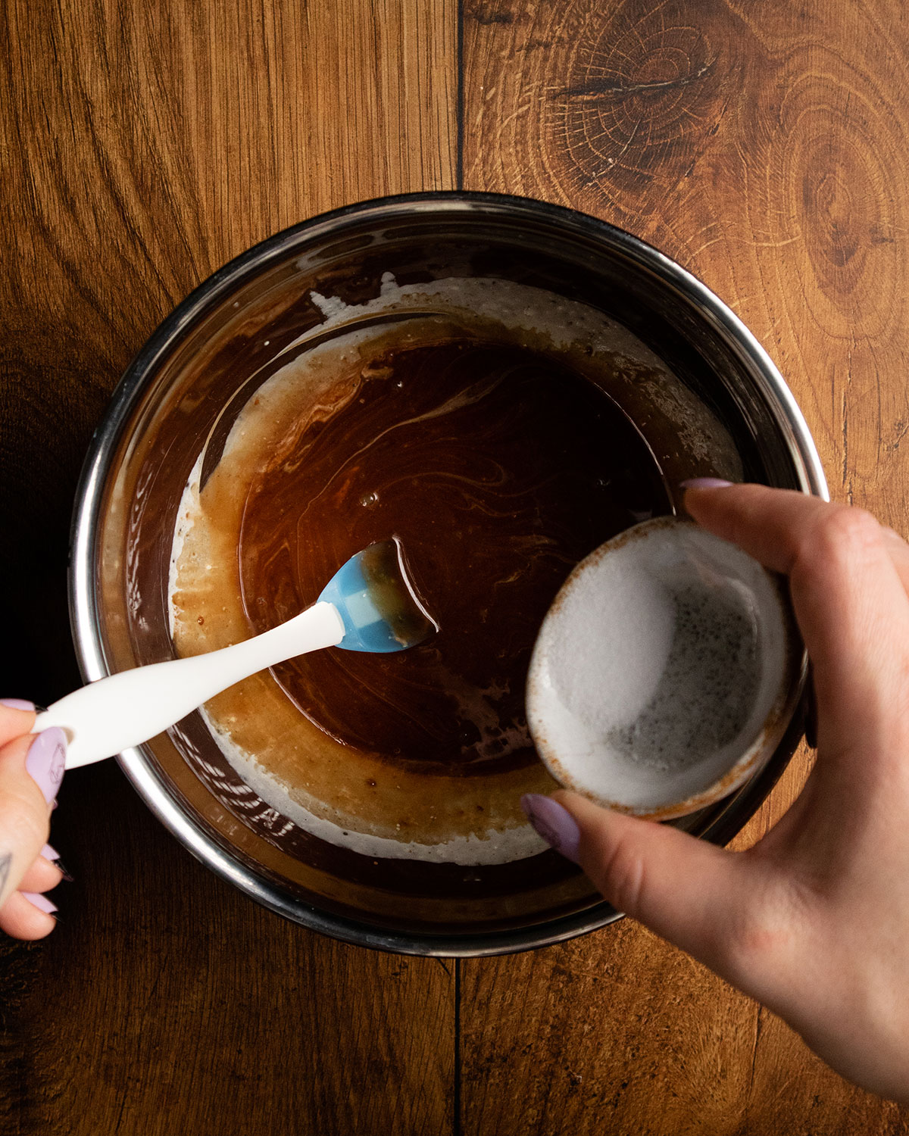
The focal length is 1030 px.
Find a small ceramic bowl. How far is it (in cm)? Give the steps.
Pixel: (663, 672)
Endpoints: (606, 806), (722, 540)
Apparent size = sqrt((722 - 606)^2 + (806 - 540)^2) = 290 px
Physical size: about 7.7 cm
Depth = focal length * physical size / apparent size = 1030 * 7.7 / 290 = 27.3 cm
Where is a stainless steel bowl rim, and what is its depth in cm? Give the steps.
Pixel: (166, 344)
Endpoints: (211, 867), (541, 202)
Apparent size = sqrt((541 - 211)^2 + (867 - 202)^2) = 742 px
Physical size: about 19.0 cm
Depth = focal length * physical size / apparent size = 1030 * 19.0 / 742 = 26.4 cm
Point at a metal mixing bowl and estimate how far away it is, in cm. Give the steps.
Pixel: (184, 426)
Endpoints: (258, 897), (491, 199)
Apparent size = sqrt((491 - 258)^2 + (897 - 199)^2) = 736 px
Physical size: about 20.4 cm
Depth = focal length * physical size / apparent size = 1030 * 20.4 / 736 = 28.5 cm
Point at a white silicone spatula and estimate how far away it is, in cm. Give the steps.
Pixel: (195, 681)
Endpoints: (34, 728), (413, 588)
Apparent size = sqrt((413 - 34)^2 + (728 - 588)^2) = 404 px
Physical size: about 11.4 cm
Depth = focal length * physical size / apparent size = 1030 * 11.4 / 404 = 29.1 cm
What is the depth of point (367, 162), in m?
0.313
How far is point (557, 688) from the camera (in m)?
0.280
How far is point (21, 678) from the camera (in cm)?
31.0
